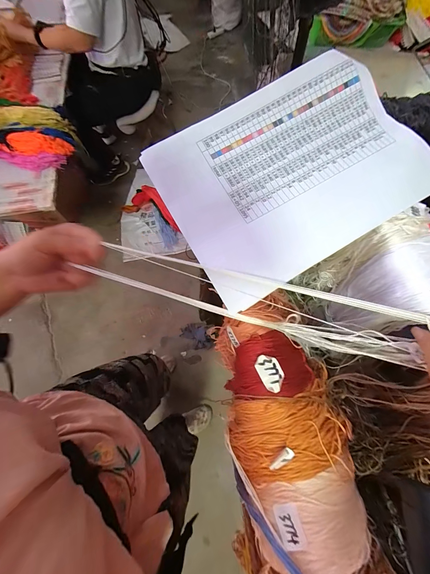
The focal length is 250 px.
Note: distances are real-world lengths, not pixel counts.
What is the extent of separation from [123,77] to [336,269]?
1.556m

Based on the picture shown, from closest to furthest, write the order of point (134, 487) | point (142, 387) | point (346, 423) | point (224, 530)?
point (346, 423), point (134, 487), point (142, 387), point (224, 530)

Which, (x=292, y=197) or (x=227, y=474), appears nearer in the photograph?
(x=292, y=197)

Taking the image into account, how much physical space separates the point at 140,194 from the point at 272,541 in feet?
5.114

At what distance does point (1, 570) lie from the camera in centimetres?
15.6

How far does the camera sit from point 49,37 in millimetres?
1028

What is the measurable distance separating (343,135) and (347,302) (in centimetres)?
20.5

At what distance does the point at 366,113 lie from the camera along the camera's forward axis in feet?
0.914

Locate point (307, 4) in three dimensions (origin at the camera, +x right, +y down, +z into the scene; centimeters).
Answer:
(23.5, -71.9, 56.7)

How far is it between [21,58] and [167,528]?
168.4cm

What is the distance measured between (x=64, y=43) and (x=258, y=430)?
1.622 m

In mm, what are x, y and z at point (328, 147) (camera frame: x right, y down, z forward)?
(136, -166, 278)

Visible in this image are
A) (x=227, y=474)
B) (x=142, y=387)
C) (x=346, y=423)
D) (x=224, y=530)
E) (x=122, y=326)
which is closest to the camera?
(x=346, y=423)

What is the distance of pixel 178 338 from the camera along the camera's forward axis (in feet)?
4.176

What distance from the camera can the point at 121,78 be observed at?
1.265 meters

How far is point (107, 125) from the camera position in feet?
5.313

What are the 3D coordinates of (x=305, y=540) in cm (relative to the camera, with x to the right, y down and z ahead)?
(6.9, 18.7, 19.7)

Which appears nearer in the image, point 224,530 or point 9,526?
point 9,526

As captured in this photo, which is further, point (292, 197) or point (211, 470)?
point (211, 470)

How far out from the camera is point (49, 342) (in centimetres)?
130.3

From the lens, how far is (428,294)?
222mm

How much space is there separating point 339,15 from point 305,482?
139.2cm

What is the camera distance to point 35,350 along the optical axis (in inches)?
50.04
